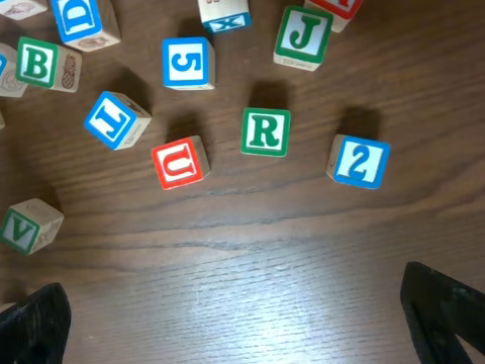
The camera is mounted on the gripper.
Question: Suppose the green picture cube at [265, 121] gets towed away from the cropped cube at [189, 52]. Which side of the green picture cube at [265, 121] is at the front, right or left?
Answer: right

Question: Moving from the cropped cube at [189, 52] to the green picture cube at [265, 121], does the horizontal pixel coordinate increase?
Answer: yes

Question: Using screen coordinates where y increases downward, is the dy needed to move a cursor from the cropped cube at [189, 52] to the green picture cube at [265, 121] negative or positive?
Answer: positive

